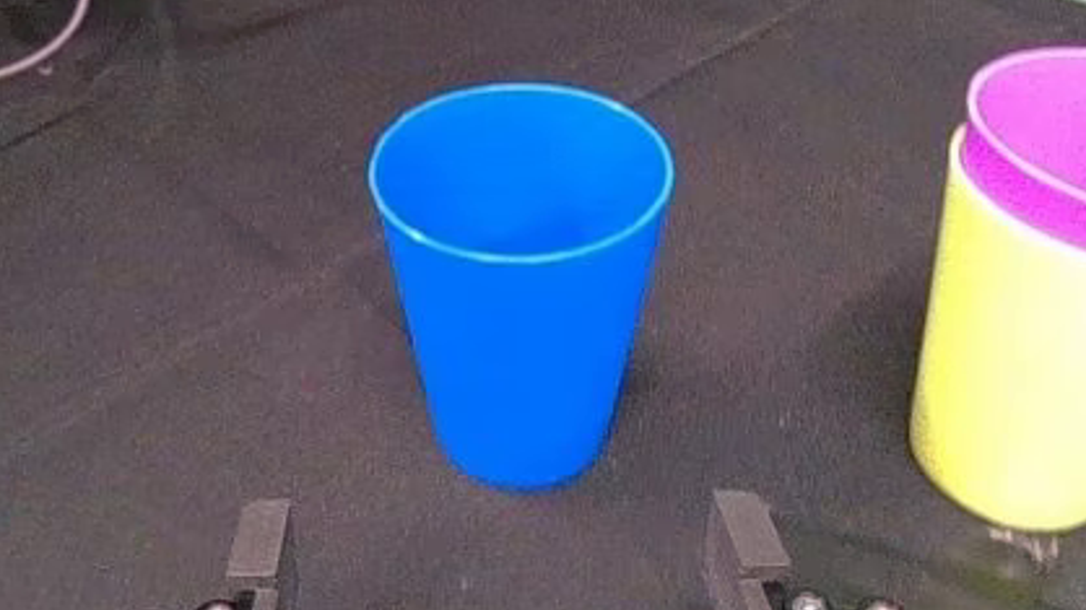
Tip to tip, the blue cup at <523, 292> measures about 9 cm.
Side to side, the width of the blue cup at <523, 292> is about 6 cm.
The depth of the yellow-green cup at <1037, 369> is 20 cm.
